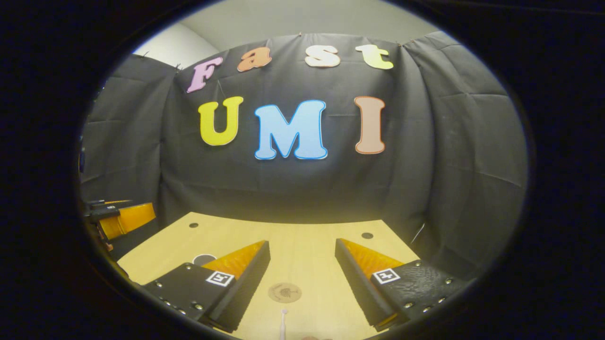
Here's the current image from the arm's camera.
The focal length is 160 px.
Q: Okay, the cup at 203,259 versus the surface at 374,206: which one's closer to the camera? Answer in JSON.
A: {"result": "cup at 203,259"}
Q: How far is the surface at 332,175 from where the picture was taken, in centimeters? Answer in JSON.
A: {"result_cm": 71.0}
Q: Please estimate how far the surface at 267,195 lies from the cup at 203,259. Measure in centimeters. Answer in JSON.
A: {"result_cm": 49.5}
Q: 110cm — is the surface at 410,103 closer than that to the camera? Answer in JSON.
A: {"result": true}
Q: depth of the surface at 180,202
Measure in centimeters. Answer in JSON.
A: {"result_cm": 79.2}
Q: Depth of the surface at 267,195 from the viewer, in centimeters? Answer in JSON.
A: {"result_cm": 75.7}
